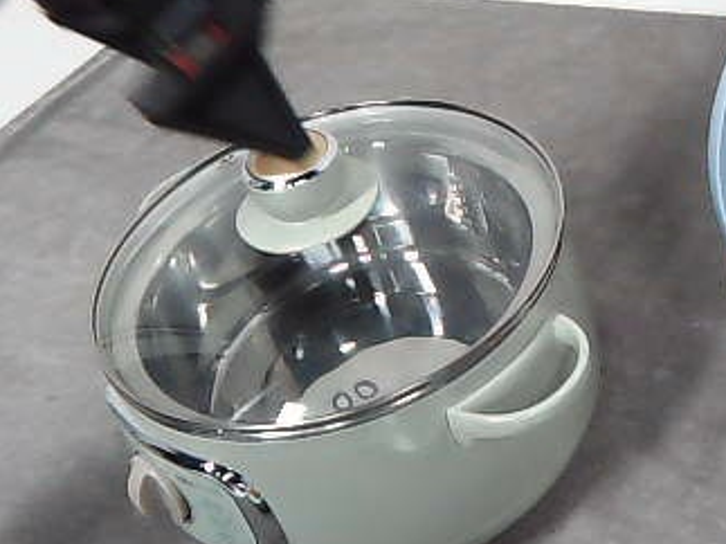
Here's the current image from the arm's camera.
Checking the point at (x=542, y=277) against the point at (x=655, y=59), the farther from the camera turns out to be the point at (x=655, y=59).
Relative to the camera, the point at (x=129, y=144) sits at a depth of 924 mm.
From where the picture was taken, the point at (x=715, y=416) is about 531 mm away.
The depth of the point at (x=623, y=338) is 593 mm.
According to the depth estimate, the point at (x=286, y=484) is 438 mm from the camera.
